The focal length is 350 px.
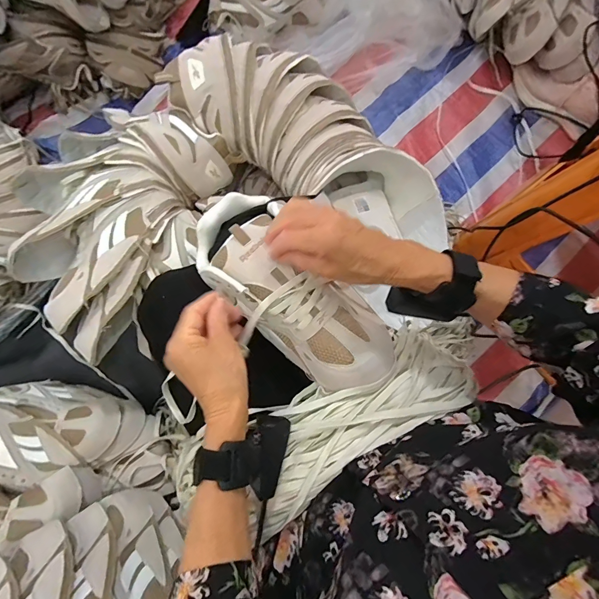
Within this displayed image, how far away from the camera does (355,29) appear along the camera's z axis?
0.76 meters

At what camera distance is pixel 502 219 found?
0.59 metres

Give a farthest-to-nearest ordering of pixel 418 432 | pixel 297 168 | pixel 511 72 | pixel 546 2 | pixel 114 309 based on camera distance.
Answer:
pixel 511 72 > pixel 546 2 > pixel 297 168 > pixel 114 309 > pixel 418 432

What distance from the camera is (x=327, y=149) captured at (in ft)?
1.59

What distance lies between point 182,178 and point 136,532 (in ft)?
1.57

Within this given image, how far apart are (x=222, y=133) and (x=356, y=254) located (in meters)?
0.33

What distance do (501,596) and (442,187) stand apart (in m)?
0.76

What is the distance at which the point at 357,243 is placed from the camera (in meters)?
0.30

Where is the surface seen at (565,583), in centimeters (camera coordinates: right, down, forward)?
(10.0, 10.7, 13.2)

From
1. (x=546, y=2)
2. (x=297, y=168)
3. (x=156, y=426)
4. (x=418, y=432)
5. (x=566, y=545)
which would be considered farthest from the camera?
(x=546, y=2)

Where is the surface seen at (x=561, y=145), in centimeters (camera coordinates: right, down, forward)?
(57.9, -34.1, 76.5)

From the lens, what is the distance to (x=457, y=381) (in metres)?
0.38

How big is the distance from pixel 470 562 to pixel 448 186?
2.472ft

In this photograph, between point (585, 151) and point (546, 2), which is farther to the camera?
point (546, 2)

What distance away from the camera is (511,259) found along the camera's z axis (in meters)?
0.60

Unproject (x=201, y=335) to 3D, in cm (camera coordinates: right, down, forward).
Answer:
(-9.0, 3.3, 31.9)

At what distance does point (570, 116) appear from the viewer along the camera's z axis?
30.06 inches

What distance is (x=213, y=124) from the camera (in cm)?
50.0

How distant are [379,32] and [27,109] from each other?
833 mm

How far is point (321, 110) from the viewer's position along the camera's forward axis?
508 mm

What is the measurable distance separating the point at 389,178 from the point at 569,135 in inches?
22.89

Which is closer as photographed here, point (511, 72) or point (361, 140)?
point (361, 140)

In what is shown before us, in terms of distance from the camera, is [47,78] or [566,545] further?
[47,78]
